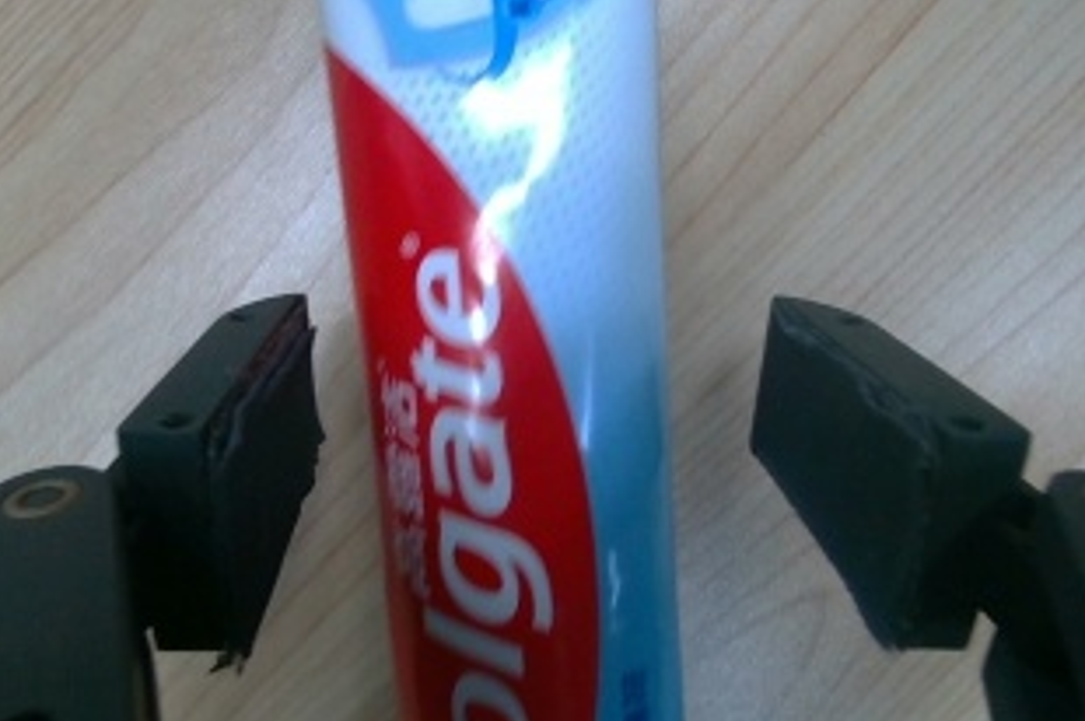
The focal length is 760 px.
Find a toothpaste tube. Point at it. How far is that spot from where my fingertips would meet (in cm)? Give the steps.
Where the fingertips would meet: at (523, 327), depth ≈ 10.8 cm
Toothpaste tube: at (502, 344), depth ≈ 8.7 cm
Forward = object depth - fingertip depth = 8.7 - 10.8 = -2.1 cm
Right of the fingertips ≈ -0.3 cm
Down from the fingertips ≈ 0.3 cm
Total distance = sqrt(forward^2 + right^2 + down^2) = sqrt((-2.1)^2 + (-0.3)^2 + 0.3^2) = 2.1 cm
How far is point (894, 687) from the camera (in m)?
0.125
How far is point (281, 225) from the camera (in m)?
0.118
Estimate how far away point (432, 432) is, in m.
0.089
